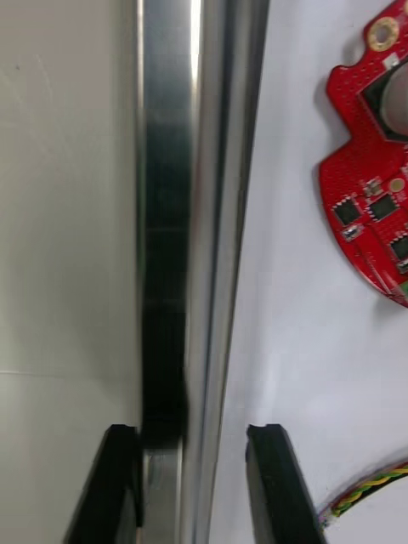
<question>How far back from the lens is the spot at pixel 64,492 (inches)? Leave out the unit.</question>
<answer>5</answer>
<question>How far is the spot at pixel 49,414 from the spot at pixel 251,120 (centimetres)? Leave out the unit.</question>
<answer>11</answer>
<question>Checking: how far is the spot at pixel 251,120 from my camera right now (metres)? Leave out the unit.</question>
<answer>0.08</answer>
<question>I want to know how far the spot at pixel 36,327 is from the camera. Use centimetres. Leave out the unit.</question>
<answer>10</answer>
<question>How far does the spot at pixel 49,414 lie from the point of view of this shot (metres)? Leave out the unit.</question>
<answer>0.12</answer>
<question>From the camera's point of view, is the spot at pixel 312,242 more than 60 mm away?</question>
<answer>Yes.</answer>
